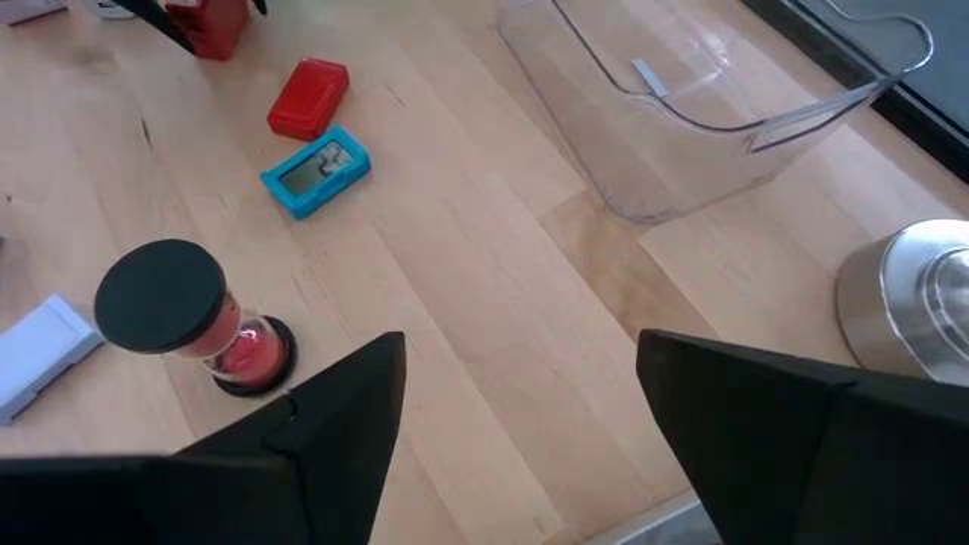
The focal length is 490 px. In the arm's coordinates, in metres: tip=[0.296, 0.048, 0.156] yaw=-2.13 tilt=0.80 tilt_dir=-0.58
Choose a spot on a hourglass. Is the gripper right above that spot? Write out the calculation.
Hourglass: at (190, 320)
Where the gripper would land: (493, 440)
Error right in the picture ≈ -0.120 m
Error up in the picture ≈ 0.031 m
Picture right, in the arm's axes = (cos(yaw), sin(yaw)) = (cos(-2.13), sin(-2.13)) = (-0.531, -0.848)
Picture up, in the arm's axes = (-sin(yaw), cos(yaw)) = (0.848, -0.531)
Move = error right × picture right + error up × picture up = -0.120 × (-0.531, -0.848) + 0.031 × (0.848, -0.531) = (0.090, 0.085) m
Target = tip + move = (0.296, 0.048) + (0.090, 0.085) = (0.386, 0.133) m
Length of the move = √(0.090² + 0.085²) = 0.124 m
Lined up (within 0.02 m)? 0.124 ≥ 0.02, so no
